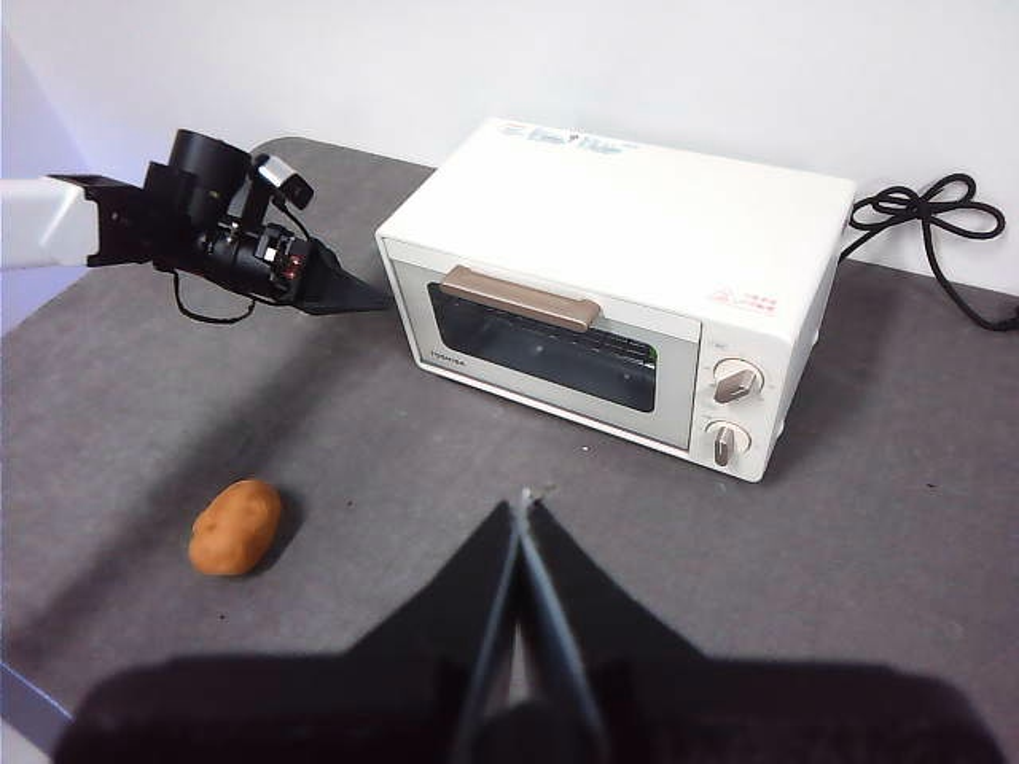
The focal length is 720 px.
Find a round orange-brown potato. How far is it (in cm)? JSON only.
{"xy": [234, 529], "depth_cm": 61.1}
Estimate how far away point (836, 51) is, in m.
0.70
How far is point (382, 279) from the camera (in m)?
0.90
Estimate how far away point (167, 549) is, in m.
0.66
